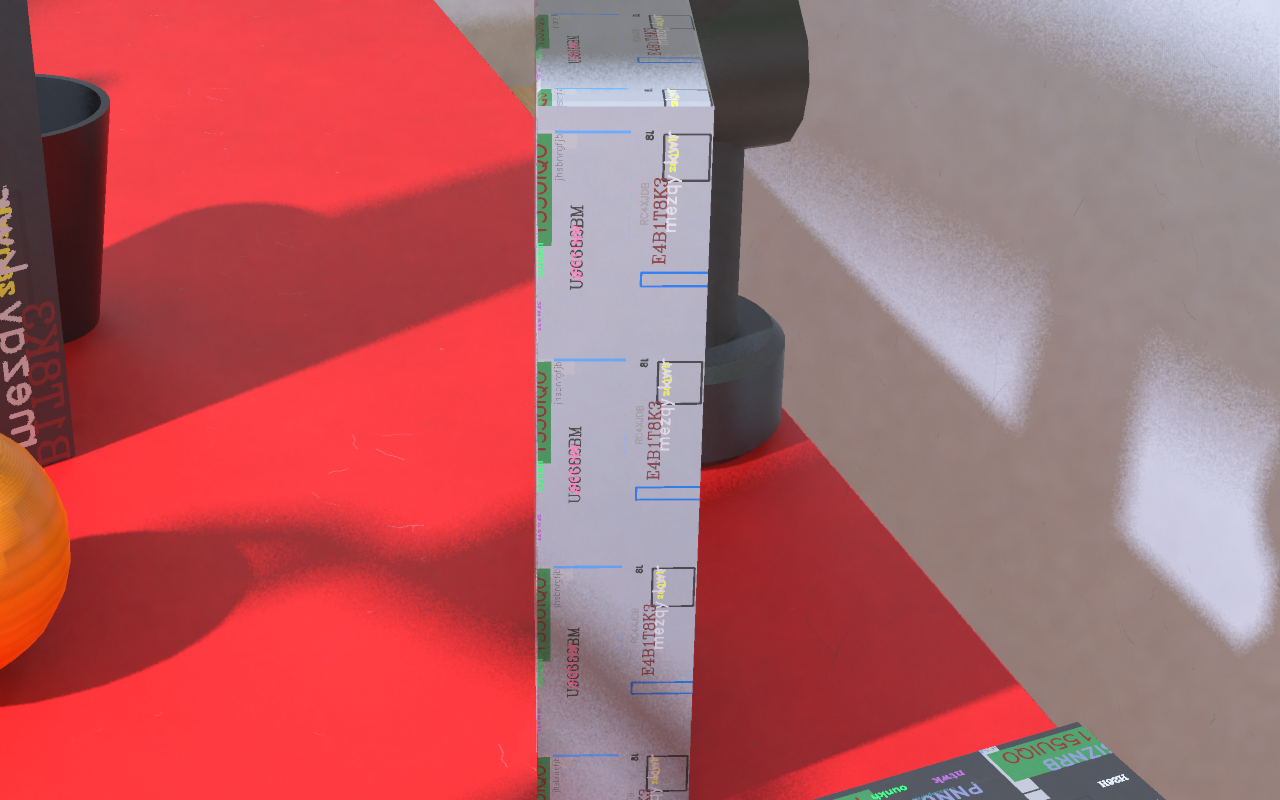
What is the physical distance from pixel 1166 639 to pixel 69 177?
2.329ft

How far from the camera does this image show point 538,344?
48.1 centimetres

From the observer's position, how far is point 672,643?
1.697 feet

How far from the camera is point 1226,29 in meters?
1.089

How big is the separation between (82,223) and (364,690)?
0.244m

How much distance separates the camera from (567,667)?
519 mm

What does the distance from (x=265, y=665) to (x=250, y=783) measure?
0.171 ft

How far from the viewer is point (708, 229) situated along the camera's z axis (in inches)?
18.53

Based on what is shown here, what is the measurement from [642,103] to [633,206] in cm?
2.3

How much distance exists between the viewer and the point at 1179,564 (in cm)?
119.6

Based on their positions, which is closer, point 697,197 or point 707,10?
point 697,197

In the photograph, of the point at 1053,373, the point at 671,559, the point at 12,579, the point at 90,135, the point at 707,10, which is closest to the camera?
the point at 671,559

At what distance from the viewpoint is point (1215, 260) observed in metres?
1.125

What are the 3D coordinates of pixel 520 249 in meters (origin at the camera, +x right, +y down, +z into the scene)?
(-0.046, -0.057, 0.849)

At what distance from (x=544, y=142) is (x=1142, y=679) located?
872mm

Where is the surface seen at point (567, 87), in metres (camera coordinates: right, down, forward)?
(-0.015, -0.065, 0.465)

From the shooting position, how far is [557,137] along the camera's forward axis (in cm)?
46.0

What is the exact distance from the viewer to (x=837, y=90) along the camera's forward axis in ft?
5.099

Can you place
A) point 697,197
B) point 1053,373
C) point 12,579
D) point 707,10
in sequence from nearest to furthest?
point 697,197, point 12,579, point 707,10, point 1053,373

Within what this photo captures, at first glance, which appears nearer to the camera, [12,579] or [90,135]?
[12,579]

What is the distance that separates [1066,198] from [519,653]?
74.0cm

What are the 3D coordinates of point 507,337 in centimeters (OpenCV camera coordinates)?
(-4.6, -2.2, 77.9)

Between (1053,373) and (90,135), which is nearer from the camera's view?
(90,135)
